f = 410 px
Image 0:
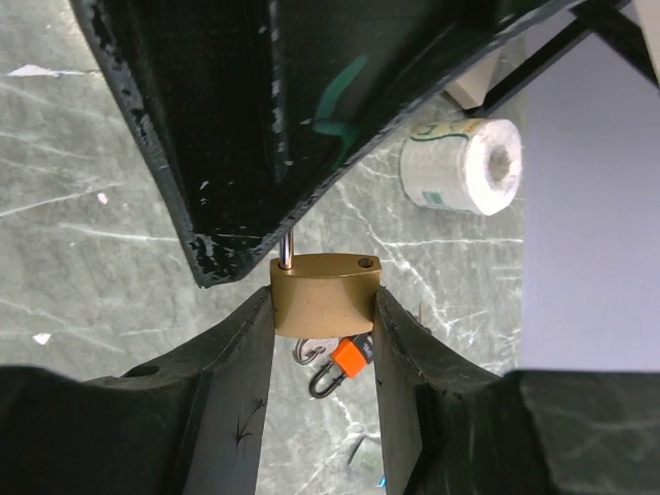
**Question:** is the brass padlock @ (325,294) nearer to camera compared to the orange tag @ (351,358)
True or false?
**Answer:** True.

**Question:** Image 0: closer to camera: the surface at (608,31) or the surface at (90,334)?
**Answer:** The surface at (90,334).

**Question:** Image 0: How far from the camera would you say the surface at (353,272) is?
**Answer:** 132 mm.

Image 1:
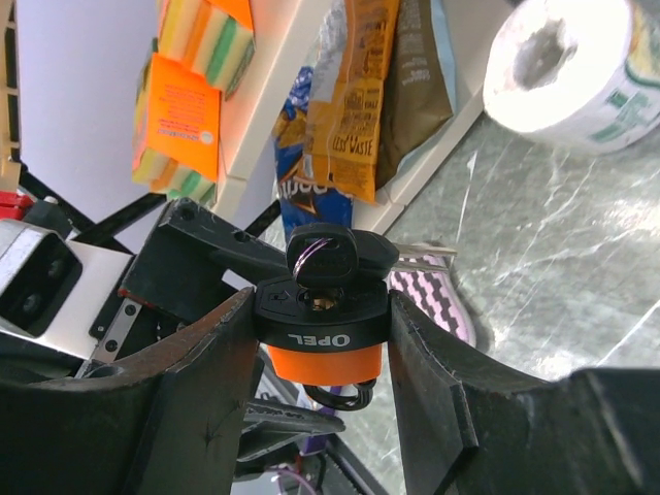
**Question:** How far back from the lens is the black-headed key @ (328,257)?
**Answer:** 132 mm.

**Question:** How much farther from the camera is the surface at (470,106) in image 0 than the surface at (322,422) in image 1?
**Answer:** 287 mm.

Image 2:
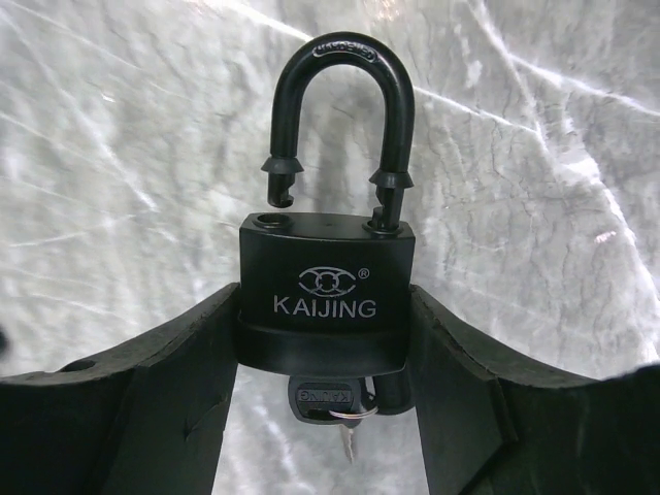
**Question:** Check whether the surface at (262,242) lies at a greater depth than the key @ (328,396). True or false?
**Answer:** False.

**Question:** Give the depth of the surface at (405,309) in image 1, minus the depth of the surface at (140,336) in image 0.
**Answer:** -206 mm.

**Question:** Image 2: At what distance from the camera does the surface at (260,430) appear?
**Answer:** 202 mm.

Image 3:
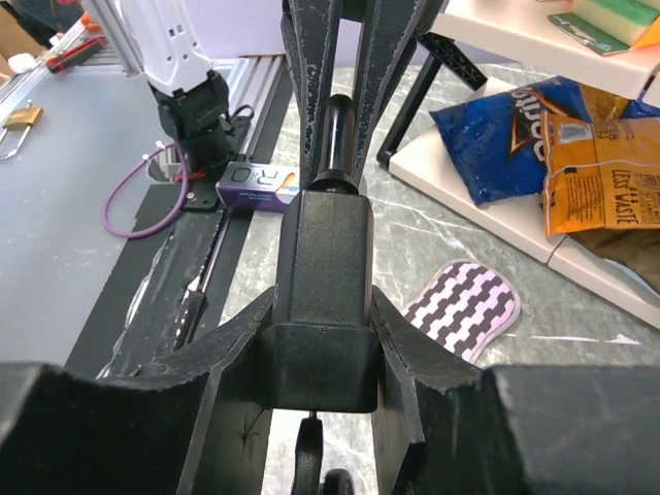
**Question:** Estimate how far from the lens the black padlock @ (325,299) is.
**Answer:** 89 mm.

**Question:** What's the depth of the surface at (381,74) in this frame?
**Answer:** 125 mm.

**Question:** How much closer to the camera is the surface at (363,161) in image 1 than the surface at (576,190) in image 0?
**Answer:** 100 mm.

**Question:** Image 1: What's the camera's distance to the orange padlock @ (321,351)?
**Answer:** 136 mm.

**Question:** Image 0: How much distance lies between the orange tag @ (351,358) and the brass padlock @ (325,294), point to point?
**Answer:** 326 mm.

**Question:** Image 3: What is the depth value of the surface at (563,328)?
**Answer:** 407 mm.

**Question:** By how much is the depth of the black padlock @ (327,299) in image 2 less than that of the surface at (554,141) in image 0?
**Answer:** 468 mm.

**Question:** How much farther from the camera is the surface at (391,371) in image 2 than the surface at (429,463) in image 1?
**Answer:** 56 mm.

